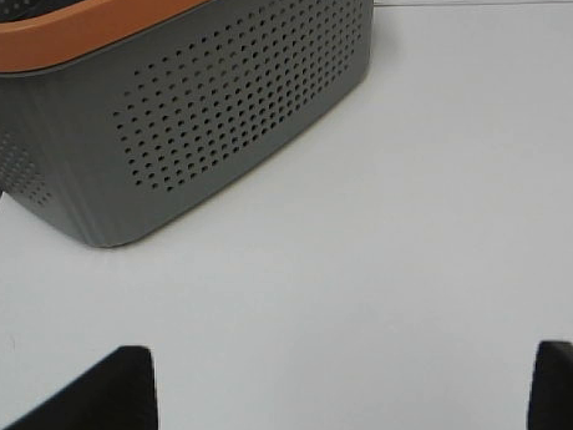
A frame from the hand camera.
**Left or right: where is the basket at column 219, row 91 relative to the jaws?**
Left, that's it.

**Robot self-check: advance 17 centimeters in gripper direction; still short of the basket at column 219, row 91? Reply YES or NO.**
YES.

